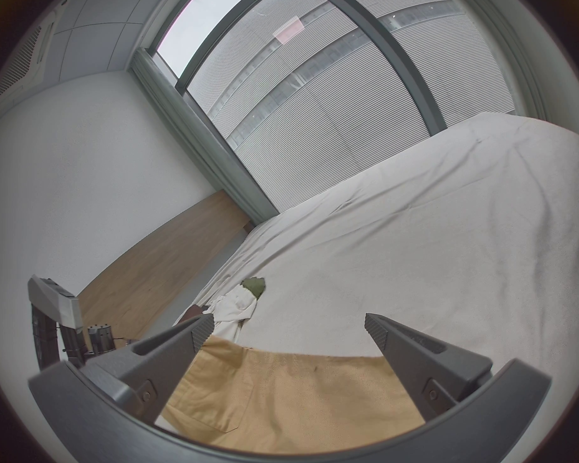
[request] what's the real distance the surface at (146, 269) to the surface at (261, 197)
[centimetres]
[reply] roughly 98.9 centimetres
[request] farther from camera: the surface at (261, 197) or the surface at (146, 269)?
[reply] The surface at (261, 197) lies farther out.
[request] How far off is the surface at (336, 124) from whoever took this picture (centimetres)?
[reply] It's about 96.4 centimetres away.
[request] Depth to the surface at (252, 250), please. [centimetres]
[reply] The surface at (252, 250) sits about 93.9 centimetres away.
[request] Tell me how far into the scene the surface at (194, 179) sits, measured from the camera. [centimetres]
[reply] Close to 128.7 centimetres.
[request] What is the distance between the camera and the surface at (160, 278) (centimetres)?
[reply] It's 77.8 centimetres away.
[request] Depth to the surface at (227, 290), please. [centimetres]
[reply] It's about 65.9 centimetres away.
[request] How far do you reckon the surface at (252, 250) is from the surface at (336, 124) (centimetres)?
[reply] The distance is about 99.2 centimetres.
